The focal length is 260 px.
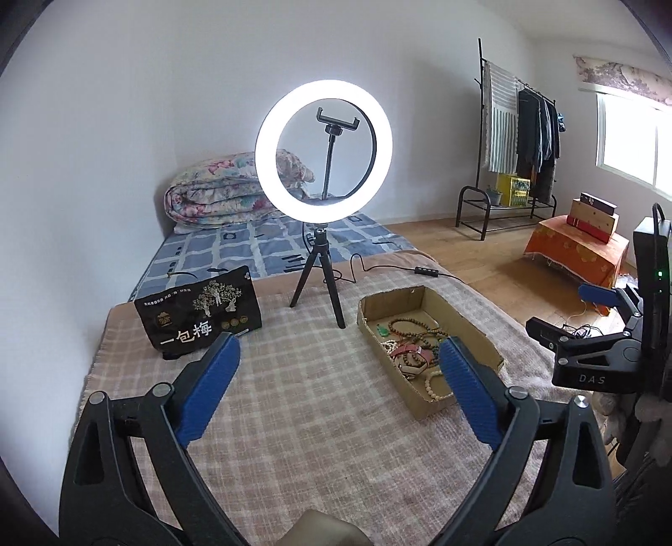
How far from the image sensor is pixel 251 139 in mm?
1470

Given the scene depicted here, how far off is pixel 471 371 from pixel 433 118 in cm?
228.9

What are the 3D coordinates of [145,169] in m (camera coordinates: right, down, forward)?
(-0.836, -0.415, 0.846)

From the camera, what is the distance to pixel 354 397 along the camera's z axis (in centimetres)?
37.4

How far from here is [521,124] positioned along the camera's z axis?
5.334 ft

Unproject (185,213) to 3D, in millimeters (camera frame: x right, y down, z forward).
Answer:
(-712, -239, 1052)

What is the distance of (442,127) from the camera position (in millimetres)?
1892

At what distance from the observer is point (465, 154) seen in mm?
2087

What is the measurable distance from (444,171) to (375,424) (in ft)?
7.413

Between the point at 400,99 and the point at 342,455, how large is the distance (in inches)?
84.08

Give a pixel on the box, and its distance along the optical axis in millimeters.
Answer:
(462, 319), 447 millimeters

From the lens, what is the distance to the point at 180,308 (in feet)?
1.355

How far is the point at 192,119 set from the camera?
125.5 cm

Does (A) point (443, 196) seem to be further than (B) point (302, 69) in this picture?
Yes

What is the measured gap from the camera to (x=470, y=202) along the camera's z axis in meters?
1.979

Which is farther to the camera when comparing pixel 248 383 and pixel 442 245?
pixel 442 245

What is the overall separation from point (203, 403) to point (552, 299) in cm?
164.9

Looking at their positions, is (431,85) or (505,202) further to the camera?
(505,202)
